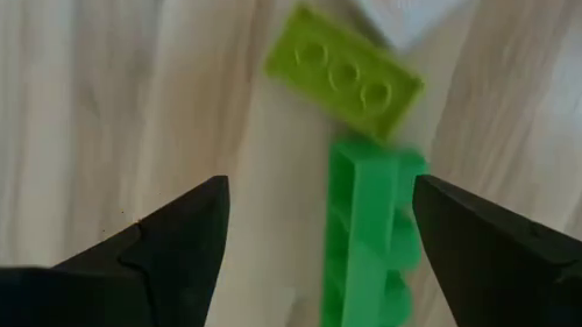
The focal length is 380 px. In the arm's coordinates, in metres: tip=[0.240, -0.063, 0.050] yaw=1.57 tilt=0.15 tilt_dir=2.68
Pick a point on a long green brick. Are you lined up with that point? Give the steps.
Long green brick: at (367, 229)
Going straight down, the gripper lands at: (306, 139)
Error right in the picture ≈ 0.023 m
Error up in the picture ≈ -0.031 m
Picture right, in the arm's axes = (cos(yaw), sin(yaw)) = (cos(1.57), sin(1.57)) = (0.001, 1.000)
Picture up, in the arm's axes = (-sin(yaw), cos(yaw)) = (-1.000, 0.001)
Move = error right × picture right + error up × picture up = 0.023 × (0.001, 1.000) + (-0.031) × (-1.000, 0.001) = (0.031, 0.023) m
Target = tip + move = (0.240, -0.063) + (0.031, 0.023) = (0.271, -0.040) m
Length of the move = √(0.031² + 0.023²) = 0.039 m
Lined up (within 0.02 m)? 0.039 ≥ 0.02, so no
